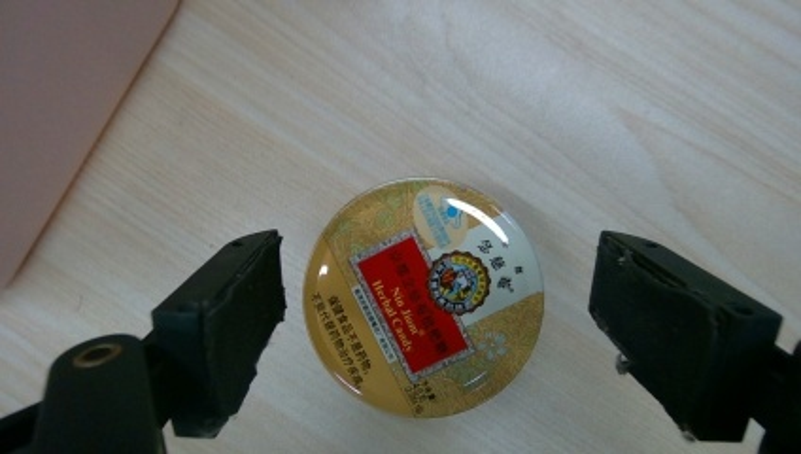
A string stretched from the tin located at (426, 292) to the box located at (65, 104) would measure 13.9cm.
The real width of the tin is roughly 6.8cm.
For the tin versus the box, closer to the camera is the tin.
